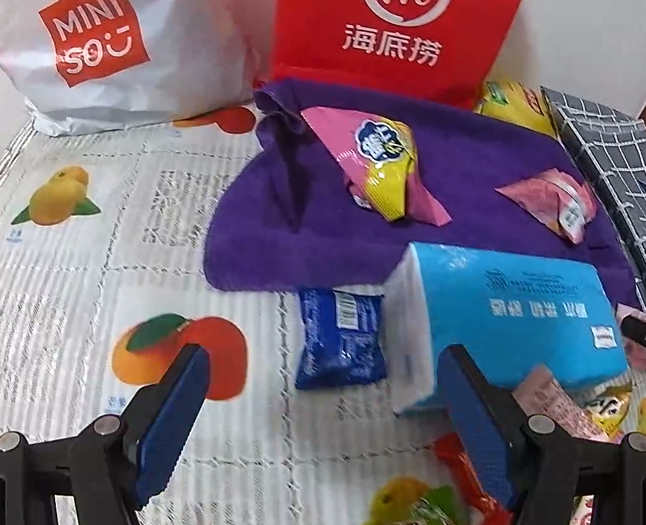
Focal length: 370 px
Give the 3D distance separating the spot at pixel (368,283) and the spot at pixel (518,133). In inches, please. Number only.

11.1

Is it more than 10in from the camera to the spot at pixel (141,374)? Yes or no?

No

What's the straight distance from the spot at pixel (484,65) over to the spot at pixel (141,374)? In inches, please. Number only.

15.7

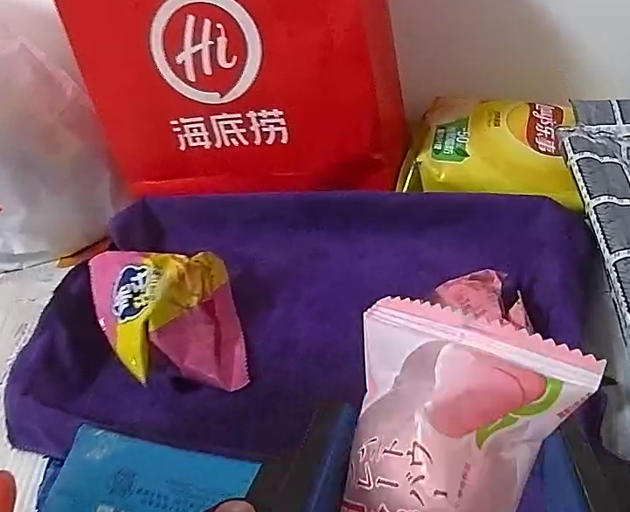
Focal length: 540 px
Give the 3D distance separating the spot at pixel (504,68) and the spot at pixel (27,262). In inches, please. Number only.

18.5

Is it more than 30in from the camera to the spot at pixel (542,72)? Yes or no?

No

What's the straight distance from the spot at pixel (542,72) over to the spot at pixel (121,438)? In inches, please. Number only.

16.1

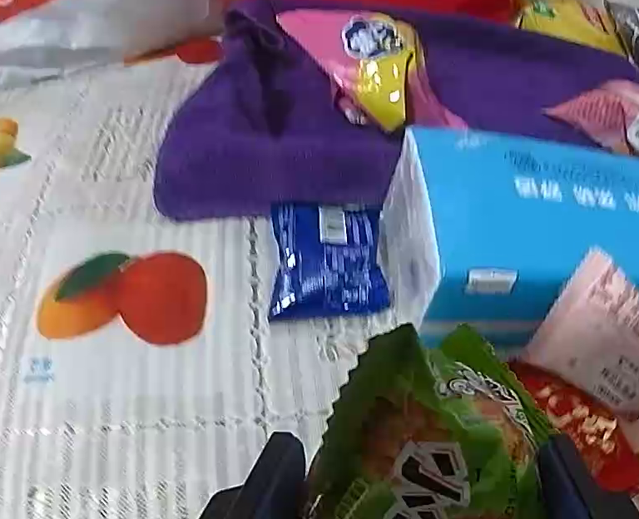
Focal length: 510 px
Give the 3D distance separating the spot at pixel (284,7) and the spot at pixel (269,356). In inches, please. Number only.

11.3

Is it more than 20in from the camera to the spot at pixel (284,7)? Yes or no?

No

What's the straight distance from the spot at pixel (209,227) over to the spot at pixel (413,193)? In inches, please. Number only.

4.0

